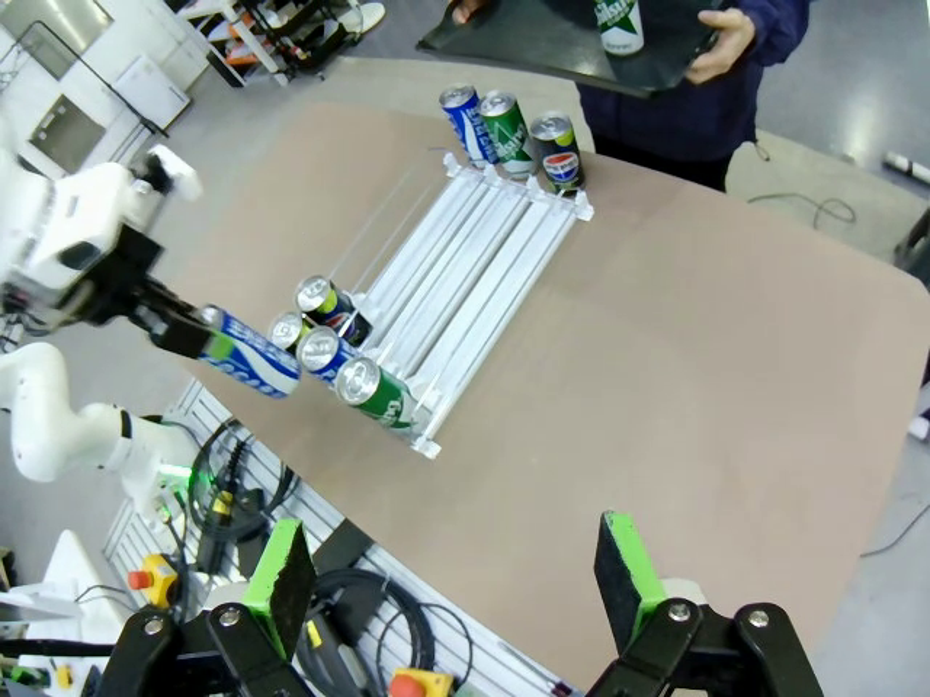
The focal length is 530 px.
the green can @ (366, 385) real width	4.7 cm
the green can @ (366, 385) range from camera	51.4 cm
